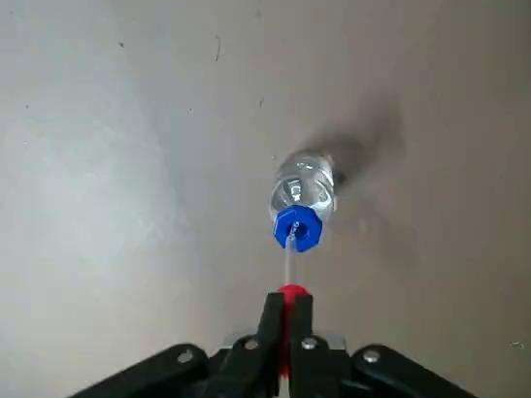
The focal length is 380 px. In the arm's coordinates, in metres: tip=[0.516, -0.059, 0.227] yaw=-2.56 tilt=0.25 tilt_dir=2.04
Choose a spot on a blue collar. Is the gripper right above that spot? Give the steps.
Blue collar: pixel (300, 229)
Going straight down, the gripper lands at: (308, 164)
Offset right in the picture ≈ -0.004 m
Offset up in the picture ≈ -0.027 m
Picture right, in the arm's axes = (cos(yaw), sin(yaw)) = (cos(-2.56), sin(-2.56)) = (-0.836, -0.549)
Picture up, in the arm's axes = (-sin(yaw), cos(yaw)) = (0.549, -0.836)
Move = offset right · picture right + offset up · picture up = -0.004 · (-0.836, -0.549) + (-0.027) · (0.549, -0.836) = (-0.011, 0.025) m
Target = tip + move = (0.516, -0.059) + (-0.011, 0.025) = (0.505, -0.034) m
Length of the move = √((-0.011)² + 0.025²) = 0.027 m
Lined up (within 0.02 m)? 0.027 ≥ 0.02, so no
